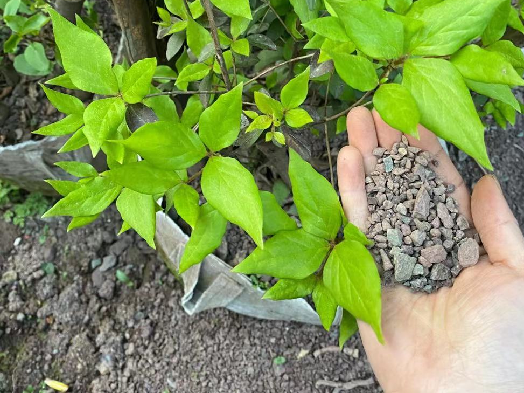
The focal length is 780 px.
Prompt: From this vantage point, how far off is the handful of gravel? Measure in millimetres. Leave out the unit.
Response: 357

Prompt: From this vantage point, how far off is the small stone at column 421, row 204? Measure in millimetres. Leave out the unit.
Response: 358

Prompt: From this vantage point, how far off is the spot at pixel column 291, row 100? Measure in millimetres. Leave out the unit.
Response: 333

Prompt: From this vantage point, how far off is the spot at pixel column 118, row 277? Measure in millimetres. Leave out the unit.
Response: 513

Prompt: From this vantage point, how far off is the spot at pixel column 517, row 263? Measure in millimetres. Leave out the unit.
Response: 348

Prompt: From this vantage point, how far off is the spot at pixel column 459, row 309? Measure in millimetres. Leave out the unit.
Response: 345

